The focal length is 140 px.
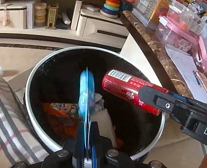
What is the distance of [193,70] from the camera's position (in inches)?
21.00

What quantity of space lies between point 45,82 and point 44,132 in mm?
97

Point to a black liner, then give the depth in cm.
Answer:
[38,75], 19.0 cm

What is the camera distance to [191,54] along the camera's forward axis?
2.058 ft

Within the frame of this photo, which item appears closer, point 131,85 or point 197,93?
point 131,85

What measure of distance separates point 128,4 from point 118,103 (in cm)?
95.0

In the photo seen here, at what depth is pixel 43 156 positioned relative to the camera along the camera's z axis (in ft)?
0.418

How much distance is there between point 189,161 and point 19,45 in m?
1.607

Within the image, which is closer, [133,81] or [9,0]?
[133,81]

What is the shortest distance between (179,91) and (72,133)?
14.14 inches

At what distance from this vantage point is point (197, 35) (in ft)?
1.797

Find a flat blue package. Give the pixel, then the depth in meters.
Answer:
[85,94], 0.121 meters

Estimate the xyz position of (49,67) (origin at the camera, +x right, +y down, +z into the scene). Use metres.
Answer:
(-0.086, -0.028, 0.214)

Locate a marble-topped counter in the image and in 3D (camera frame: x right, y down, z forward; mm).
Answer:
[157,49], at (226, -144, 537)

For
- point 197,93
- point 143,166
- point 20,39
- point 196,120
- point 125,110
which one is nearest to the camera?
point 143,166

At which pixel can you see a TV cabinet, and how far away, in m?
[17,17], 0.785 m

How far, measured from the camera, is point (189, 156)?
805 mm

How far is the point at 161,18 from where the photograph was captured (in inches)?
22.33

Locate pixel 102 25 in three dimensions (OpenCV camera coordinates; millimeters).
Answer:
(4, -461, 1050)

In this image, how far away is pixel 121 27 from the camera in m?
1.080

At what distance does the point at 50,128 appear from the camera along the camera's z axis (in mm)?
175
